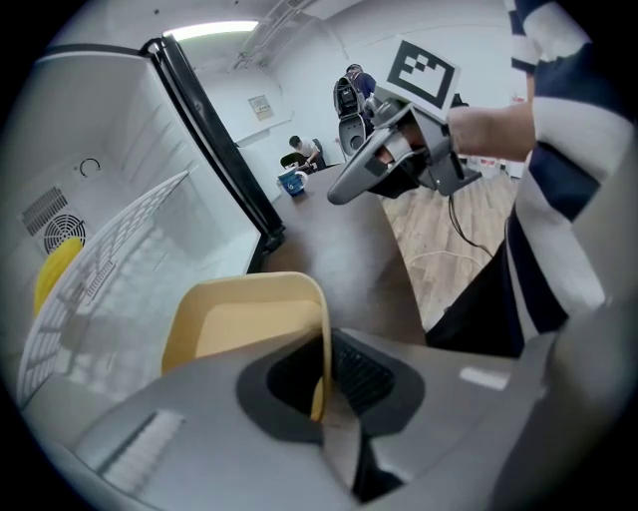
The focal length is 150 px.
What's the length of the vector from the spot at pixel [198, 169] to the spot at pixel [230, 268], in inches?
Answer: Around 7.2 inches.
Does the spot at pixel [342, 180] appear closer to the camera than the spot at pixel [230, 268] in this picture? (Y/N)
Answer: Y.
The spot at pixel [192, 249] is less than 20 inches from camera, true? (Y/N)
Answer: Y.
